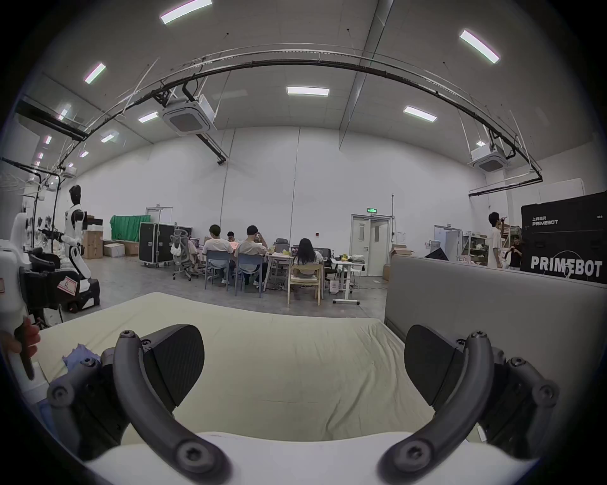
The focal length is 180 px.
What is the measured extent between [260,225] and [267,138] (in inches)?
135.34

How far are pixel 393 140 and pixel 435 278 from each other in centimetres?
772.5

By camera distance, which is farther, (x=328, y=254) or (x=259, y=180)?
(x=259, y=180)

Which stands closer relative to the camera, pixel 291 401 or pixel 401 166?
pixel 291 401

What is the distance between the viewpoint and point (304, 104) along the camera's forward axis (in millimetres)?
4815

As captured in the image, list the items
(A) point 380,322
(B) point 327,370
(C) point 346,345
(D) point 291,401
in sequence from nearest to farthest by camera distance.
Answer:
1. (D) point 291,401
2. (B) point 327,370
3. (C) point 346,345
4. (A) point 380,322

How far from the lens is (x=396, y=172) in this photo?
617.6 centimetres

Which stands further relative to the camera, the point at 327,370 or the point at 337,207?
the point at 337,207

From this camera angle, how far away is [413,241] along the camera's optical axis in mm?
6205

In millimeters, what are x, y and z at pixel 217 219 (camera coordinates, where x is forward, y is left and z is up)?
(6111, 3168, 840)

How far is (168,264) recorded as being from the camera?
501.5 centimetres

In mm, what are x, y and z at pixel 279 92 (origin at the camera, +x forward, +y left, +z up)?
(4236, 723, 4589)

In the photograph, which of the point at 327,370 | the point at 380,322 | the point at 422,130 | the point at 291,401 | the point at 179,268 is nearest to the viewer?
the point at 291,401

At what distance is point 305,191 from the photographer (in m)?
6.14

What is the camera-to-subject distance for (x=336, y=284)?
3847 mm

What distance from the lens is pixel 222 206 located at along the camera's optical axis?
20.057ft

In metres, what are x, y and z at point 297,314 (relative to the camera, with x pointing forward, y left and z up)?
(2.541, 0.093, -1.069)

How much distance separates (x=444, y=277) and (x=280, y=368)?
32.94 inches

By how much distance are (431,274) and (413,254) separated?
20.953 feet

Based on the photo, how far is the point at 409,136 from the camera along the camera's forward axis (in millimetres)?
5650

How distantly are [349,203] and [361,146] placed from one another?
2473mm

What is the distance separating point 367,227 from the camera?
20.612ft

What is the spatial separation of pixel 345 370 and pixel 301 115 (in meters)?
7.02
